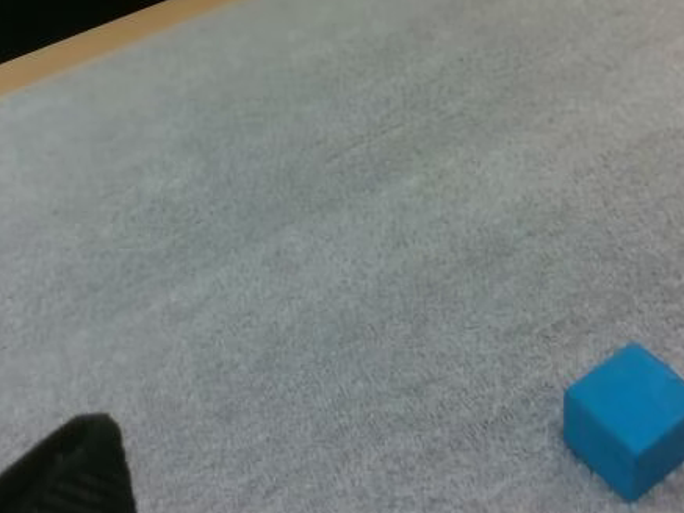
Q1. distance camera point column 545, row 43
Measure in cm. Leave out the unit.
A1. 54.3

Q2. Point column 672, row 226 is how far from point column 143, row 347? Measure in cm. Leave out the unit.
A2. 23.8

Q3. How distant is point column 177, row 257 from point column 445, row 504? Measure in cm. Leave out the unit.
A3. 18.8

Q4. am i right that point column 143, row 347 is further from camera than point column 445, row 504
(yes/no)
A4. yes

